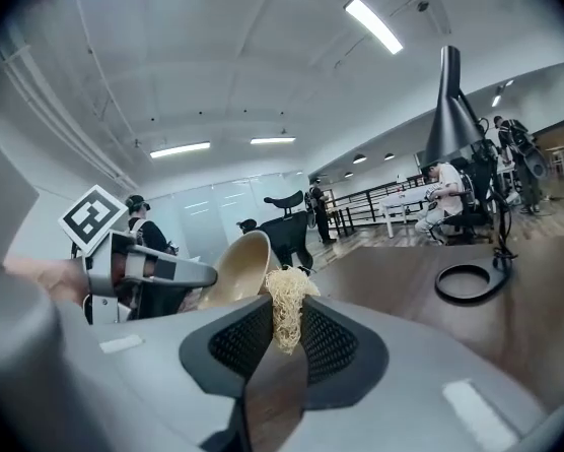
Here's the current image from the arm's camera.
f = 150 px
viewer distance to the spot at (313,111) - 3.65 m.
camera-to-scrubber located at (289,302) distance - 0.09 m.
